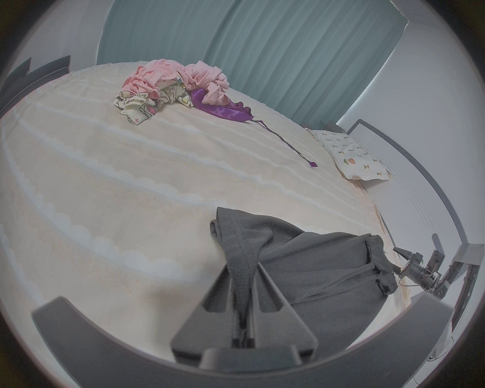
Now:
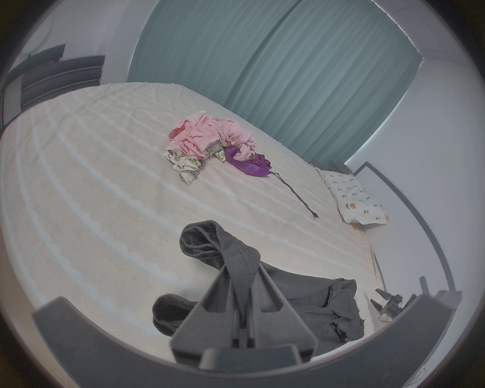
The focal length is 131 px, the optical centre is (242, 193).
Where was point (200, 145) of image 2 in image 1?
[151, 79]
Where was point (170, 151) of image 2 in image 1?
[119, 98]
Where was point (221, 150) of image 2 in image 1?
[186, 95]
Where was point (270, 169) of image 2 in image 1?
[252, 118]
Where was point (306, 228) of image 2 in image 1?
[304, 176]
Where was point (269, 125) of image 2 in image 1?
[251, 89]
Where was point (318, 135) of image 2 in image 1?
[305, 95]
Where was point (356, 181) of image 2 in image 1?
[351, 139]
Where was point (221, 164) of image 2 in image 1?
[187, 109]
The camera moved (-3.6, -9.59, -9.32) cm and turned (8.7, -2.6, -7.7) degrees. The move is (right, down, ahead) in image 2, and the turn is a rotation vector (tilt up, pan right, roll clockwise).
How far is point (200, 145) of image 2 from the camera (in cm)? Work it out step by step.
In image 1: (151, 79)
Lens distortion: too large to triangulate
Depth by eye: about 30.6 cm
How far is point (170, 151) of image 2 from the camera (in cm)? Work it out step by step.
In image 1: (119, 98)
Lens distortion: too large to triangulate
Depth by eye: about 30.6 cm
